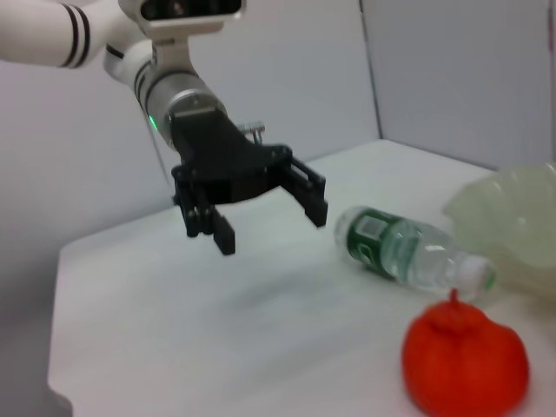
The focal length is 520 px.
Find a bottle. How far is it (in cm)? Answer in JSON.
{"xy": [410, 252], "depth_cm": 49.3}
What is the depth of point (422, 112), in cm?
85.8
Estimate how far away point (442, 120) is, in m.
0.814
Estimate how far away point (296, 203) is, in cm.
79.4
